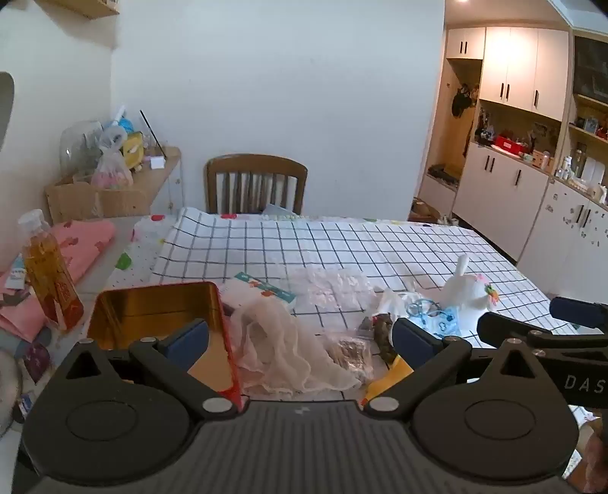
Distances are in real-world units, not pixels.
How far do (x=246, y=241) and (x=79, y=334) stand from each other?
0.391 meters

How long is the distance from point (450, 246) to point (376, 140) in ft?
2.777

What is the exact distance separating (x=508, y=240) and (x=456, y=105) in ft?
5.721

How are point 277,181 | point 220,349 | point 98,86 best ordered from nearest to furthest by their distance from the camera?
point 220,349, point 98,86, point 277,181

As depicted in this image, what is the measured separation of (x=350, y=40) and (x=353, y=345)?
51.70 inches

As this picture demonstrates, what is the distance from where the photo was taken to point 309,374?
0.313m

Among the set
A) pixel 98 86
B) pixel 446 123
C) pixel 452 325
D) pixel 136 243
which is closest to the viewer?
pixel 452 325

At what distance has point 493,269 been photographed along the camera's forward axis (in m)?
0.630

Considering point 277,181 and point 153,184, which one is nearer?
point 153,184

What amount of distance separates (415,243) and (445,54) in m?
3.049

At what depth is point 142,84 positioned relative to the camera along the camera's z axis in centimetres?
94.4

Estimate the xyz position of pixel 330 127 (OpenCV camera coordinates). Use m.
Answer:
(0.133, -0.599, 1.266)

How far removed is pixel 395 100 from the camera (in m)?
1.244

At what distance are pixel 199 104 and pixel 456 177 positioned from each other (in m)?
2.619

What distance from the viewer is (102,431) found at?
0.133 feet

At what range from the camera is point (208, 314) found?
1.328 feet

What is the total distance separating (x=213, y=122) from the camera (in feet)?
3.725

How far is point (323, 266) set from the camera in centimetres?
56.2

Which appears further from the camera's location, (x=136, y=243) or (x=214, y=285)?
(x=136, y=243)

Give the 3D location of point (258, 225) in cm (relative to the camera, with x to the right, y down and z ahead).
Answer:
(-10.3, -6.8, 67.8)

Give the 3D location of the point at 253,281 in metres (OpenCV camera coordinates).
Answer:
(-0.080, 0.046, 0.463)

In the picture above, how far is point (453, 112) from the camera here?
8.889ft
